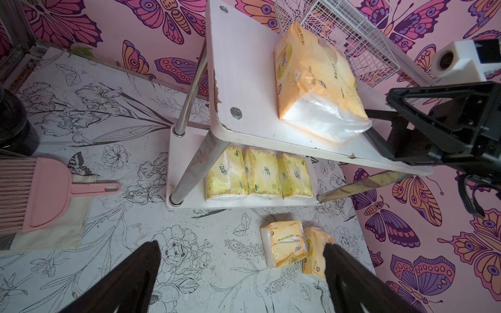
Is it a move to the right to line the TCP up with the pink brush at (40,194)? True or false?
false
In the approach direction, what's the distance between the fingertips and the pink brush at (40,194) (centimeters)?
18.4
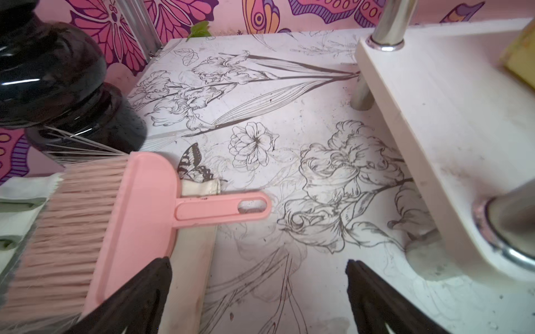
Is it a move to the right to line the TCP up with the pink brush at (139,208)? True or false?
false
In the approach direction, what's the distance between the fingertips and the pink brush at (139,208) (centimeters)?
6.1
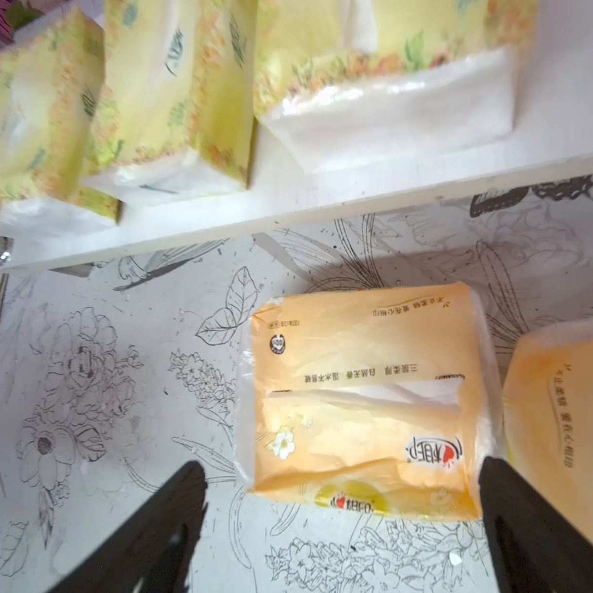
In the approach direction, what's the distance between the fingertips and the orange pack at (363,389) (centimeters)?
7.0
